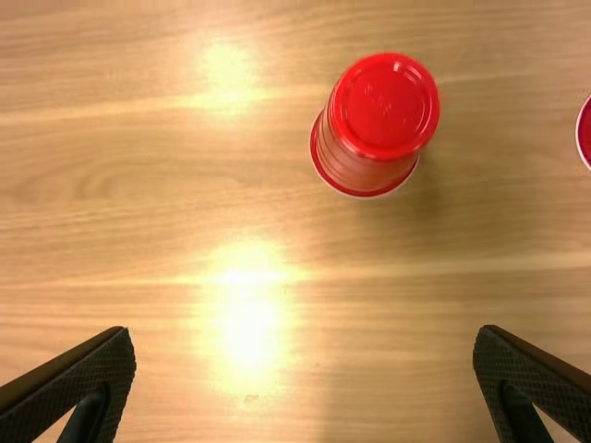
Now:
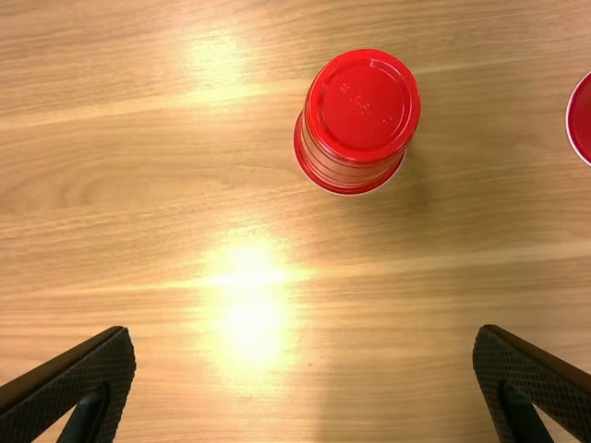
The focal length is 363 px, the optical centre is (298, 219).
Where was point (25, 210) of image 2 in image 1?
[44, 201]
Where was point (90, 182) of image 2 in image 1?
[109, 176]
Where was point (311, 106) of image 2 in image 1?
[335, 105]
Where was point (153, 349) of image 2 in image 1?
[162, 343]
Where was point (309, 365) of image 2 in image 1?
[316, 366]
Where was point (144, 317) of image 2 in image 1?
[155, 312]
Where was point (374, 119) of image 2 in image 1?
[395, 119]
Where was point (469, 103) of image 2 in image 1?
[482, 113]
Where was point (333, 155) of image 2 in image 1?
[355, 153]
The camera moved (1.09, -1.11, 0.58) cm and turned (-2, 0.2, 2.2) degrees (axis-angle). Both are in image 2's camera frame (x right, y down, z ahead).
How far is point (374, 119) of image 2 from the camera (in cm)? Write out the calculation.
In image 1: (395, 119)
Lens distortion: small
Corrected for the turn = (395, 119) rotated by (2, -0.2, -2.2) degrees = (390, 102)
Disparity in y = 102 − 119 = -17 px
Pixels from centre = 102 − 219 = -117 px
Depth = (focal length × move down − pixels from centre × move ahead) ÷ disparity = (363 × (-1.11) − (-117) × 0.58) ÷ (-17) = (-402.93 − (-67.86)) ÷ (-17) = -335.07 ÷ (-17) = 19.7 cm
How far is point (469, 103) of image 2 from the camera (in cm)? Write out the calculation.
In image 1: (482, 113)
Lens distortion: small
Corrected for the turn = (482, 113) rotated by (2, -0.2, -2.2) degrees = (478, 92)
Disparity in y = 92 − 103 = -11 px
Pixels from centre = 92 − 219 = -127 px
Depth = (focal length × move down − pixels from centre × move ahead) ÷ disparity = (363 × (-1.11) − (-127) × 0.58) ÷ (-11) = (-402.93 − (-73.66)) ÷ (-11) = -329.27 ÷ (-11) = 29.9 cm
